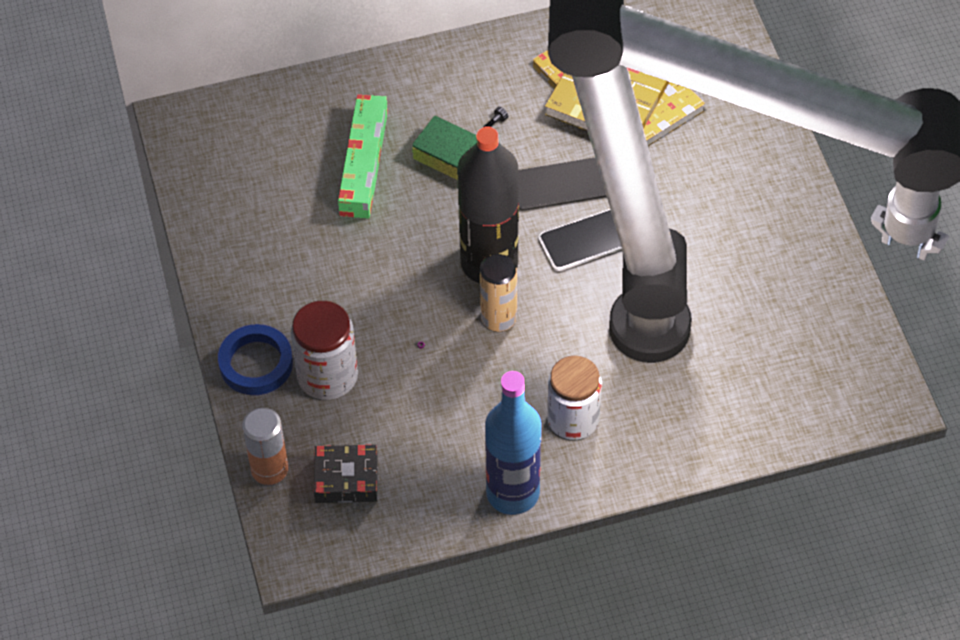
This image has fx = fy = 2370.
1. Need depth of the can located at x=265, y=446 from the camera.
3.28 metres
2. How far is the box located at x=345, y=473 from me, looking through this camera?
3.35 metres
3. whats closer to the camera the bottle located at x=512, y=450 or the surface at x=445, y=70
The bottle located at x=512, y=450
4. How far does the surface at x=570, y=541 lie from the point of view of this shot?
4.14 metres
5. What's the depth to the surface at x=67, y=374?
4.33 metres
6. Has the surface at x=327, y=496 got more than 6 metres of space between it and the camera?
No
